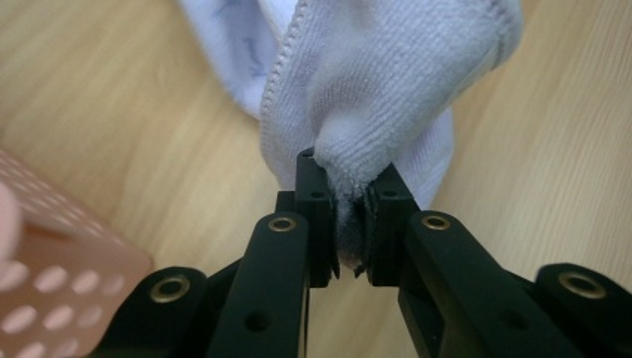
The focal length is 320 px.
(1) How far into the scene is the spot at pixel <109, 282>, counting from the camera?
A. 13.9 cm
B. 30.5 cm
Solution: A
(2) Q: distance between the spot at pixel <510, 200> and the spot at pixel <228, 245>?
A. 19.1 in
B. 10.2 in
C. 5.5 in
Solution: C
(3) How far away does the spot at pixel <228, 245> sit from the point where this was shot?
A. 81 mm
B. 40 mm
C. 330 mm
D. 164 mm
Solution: D
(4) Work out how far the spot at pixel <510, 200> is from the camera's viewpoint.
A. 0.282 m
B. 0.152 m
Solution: B
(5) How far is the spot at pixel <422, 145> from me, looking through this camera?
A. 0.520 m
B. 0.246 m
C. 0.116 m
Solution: C
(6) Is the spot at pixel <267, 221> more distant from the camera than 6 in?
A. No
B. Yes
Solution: A
